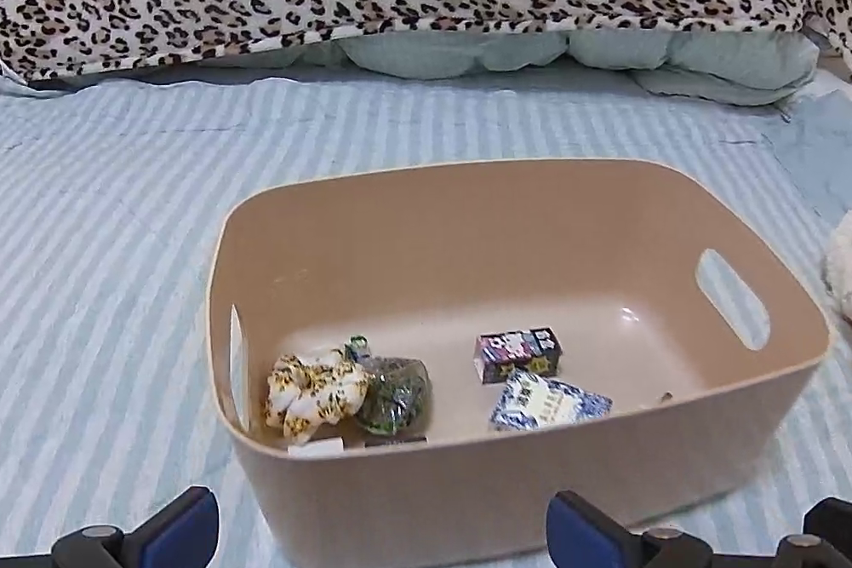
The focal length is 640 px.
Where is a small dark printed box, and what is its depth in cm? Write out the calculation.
Location: (515, 352)
Opposite edges: (476, 360), (561, 350)
Apparent size = sqrt((561 - 476)**2 + (360 - 350)**2) = 86 px
Real size ~ 5.4 cm
Depth = focal length * real size / apparent size = 640 * 5.4 / 86 = 40.2 cm
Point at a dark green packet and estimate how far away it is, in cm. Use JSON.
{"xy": [397, 395], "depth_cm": 35.2}
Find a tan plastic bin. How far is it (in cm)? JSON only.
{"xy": [298, 506], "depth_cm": 24.1}
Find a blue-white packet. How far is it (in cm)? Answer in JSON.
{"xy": [545, 404], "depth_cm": 35.6}
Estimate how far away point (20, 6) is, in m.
0.652
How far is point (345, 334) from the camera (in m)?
0.419
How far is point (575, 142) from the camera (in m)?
0.641
